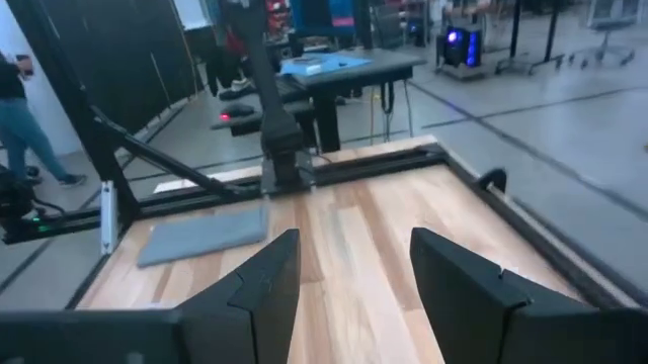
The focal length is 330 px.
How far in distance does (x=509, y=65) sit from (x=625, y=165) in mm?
2745

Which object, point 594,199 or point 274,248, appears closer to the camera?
point 274,248

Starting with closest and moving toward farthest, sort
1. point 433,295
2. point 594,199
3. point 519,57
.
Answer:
point 433,295, point 594,199, point 519,57

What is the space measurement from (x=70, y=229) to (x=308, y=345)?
636 millimetres

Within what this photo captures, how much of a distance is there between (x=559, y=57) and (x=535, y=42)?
446mm

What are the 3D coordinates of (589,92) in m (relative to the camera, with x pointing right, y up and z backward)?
(2.791, 0.965, -3.416)

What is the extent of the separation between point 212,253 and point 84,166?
3.325 meters

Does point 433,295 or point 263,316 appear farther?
point 433,295

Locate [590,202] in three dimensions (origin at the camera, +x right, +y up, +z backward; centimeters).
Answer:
(157.1, -10.9, -191.5)

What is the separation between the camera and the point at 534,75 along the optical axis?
4184 millimetres

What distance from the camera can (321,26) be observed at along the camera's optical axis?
44.27 inches

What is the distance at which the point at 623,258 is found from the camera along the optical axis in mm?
1526

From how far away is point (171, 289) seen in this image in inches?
20.81

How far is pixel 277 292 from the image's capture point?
0.242ft

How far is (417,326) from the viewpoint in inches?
16.16

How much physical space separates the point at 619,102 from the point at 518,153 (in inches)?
58.56

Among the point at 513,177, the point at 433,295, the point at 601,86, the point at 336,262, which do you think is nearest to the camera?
the point at 433,295

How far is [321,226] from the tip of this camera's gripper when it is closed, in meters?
0.517

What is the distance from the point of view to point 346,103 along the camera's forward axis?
3970mm

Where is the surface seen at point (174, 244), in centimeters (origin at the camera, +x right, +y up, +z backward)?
(-28.4, -11.4, -62.1)

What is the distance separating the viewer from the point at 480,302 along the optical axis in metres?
0.066

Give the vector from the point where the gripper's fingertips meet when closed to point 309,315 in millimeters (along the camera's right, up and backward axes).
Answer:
(-31, -161, -337)

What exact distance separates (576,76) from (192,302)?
507.6cm

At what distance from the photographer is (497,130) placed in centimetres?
295.2

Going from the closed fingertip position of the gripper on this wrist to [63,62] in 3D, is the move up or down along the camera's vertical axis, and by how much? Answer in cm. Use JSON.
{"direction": "up", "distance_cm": 23.4}

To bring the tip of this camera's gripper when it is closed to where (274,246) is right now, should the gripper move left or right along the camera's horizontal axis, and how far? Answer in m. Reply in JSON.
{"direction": "left", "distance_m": 0.024}
